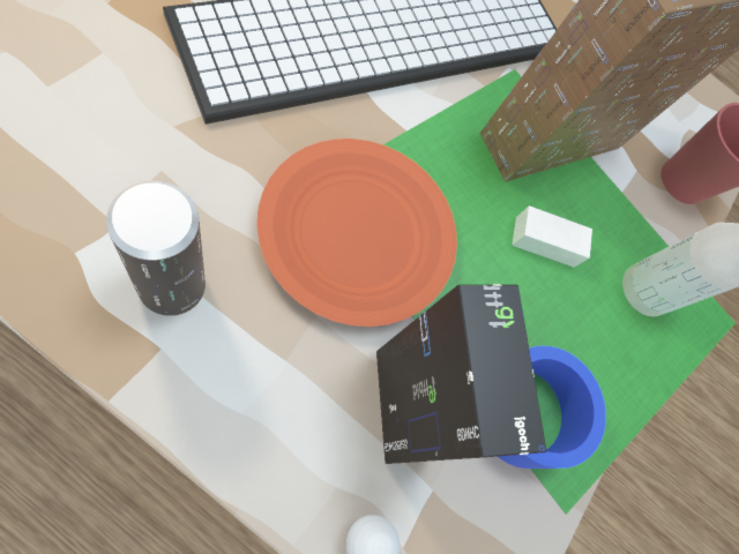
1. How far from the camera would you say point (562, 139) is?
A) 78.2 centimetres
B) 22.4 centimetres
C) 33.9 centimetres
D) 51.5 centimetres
D
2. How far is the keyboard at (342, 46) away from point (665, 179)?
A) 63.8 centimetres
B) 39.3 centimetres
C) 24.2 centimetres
B
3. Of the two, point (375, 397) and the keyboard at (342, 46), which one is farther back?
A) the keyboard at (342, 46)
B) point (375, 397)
A
